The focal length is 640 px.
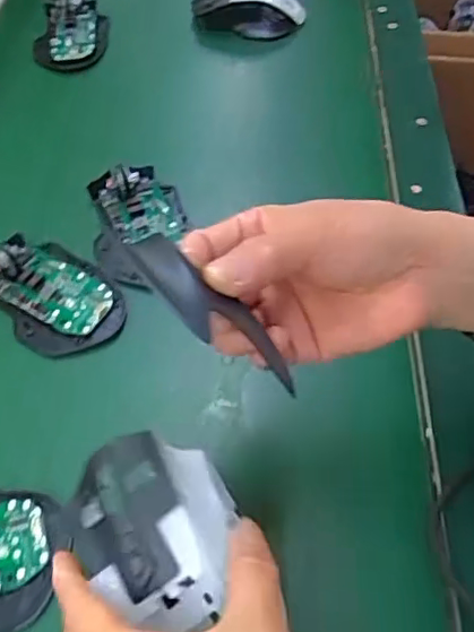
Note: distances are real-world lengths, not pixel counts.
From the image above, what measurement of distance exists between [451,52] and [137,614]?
78.8 cm

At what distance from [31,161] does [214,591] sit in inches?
19.25

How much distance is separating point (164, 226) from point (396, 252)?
0.782 ft

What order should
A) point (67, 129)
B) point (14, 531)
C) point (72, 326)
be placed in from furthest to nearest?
1. point (67, 129)
2. point (72, 326)
3. point (14, 531)

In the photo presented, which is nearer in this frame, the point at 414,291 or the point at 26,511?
the point at 414,291

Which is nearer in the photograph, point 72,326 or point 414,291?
point 414,291

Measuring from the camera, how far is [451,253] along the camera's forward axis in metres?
0.297

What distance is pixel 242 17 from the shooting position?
61.4 cm

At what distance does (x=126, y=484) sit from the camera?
0.287 metres

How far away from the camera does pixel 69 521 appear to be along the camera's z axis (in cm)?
36.6

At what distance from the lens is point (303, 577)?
17.94 inches

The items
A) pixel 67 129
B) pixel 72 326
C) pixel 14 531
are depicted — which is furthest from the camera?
pixel 67 129

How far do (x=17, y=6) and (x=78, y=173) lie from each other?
222mm

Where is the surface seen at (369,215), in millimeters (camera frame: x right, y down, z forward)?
(58, -46, 286)

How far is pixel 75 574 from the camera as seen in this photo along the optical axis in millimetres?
283

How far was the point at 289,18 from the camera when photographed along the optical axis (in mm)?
624

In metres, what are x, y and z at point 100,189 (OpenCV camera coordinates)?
(-0.109, -0.101, 0.492)

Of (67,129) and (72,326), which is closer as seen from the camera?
(72,326)

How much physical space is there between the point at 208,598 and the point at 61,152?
18.67 inches

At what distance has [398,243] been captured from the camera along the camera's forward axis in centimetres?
28.5

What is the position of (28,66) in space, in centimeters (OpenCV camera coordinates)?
(-20.6, -24.8, 59.6)

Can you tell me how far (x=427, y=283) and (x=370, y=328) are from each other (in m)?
0.032

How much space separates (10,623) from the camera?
342 mm
